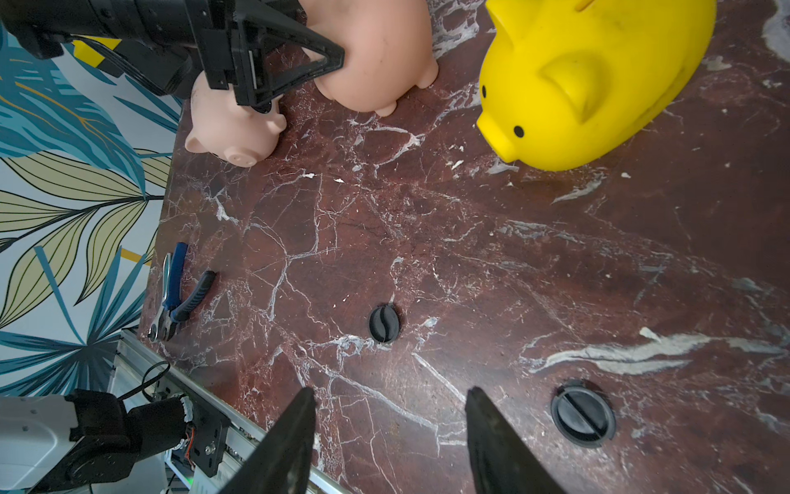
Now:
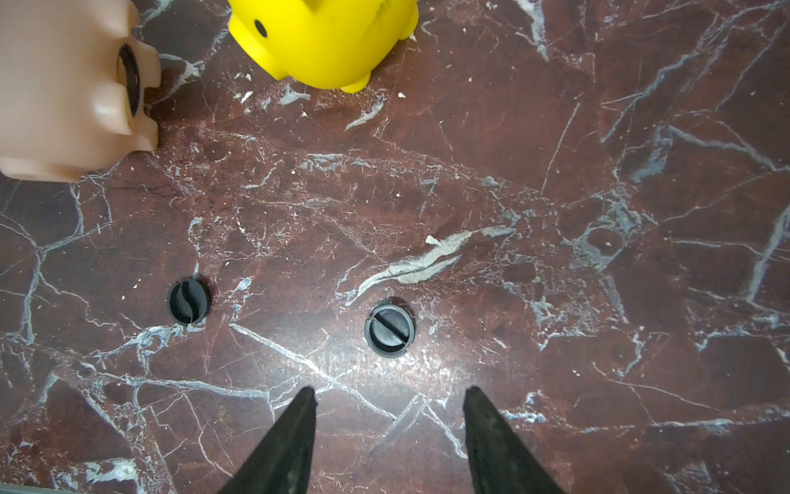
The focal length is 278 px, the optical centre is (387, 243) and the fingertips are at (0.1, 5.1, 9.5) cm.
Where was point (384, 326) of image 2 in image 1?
[574, 409]
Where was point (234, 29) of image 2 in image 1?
[484, 125]
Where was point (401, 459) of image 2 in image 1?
out of view
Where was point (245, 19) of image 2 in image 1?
[502, 122]
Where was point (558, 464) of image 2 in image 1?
out of view
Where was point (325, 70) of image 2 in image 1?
[563, 161]
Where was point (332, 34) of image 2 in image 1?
[589, 137]
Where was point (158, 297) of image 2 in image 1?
[359, 313]
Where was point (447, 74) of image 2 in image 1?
[693, 157]
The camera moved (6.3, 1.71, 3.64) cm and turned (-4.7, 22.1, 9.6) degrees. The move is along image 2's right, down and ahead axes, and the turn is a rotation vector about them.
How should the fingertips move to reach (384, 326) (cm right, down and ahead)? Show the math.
In image 1: (574, 409)
Lens distortion: small
With the camera's turn undone = (574, 409) rotated by (4.7, -22.1, -9.6) degrees = (459, 337)
Shift in x = 459 − 384 = 75 px
Pixels from centre = 459 − 387 = 72 px
Depth = (focal length × move right − pixels from centre × move ahead) ÷ shift = (278 × 6.3 − 72 × 3.64) ÷ 75 = (1751.4 − 262.08) ÷ 75 = 1489.32 ÷ 75 = 19.9 cm
Right of the camera ≈ -0.2 cm
Down from the camera ≈ 5.6 cm
Offset = (right, down, depth) − fingertips = (-0.2, 5.6, 19.9) − (0.1, 5.1, 9.5) = (-0.3, 0.5, 10.4) cm
Between the fingers? no
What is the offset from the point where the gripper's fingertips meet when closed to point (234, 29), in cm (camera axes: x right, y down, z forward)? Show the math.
In image 1: (484, 125)
Lens distortion: small
With the camera's turn undone = (484, 125) rotated by (4.7, -22.1, -9.6) degrees = (353, 97)
Shift in x = 353 − 234 = 119 px
Pixels from centre = 353 − 387 = -34 px
Depth = (focal length × move right − pixels from centre × move ahead) ÷ shift = (278 × 6.3 − (-34) × 3.64) ÷ 119 = (1751.4 − (-123.76)) ÷ 119 = 1875.16 ÷ 119 = 15.8 cm
Right of the camera ≈ -8.8 cm
Down from the camera ≈ -11.4 cm
Offset = (right, down, depth) − fingertips = (-8.8, -11.4, 15.8) − (0.1, 5.1, 9.5) = (-8.9, -16.5, 6.3) cm
Between the fingers? no
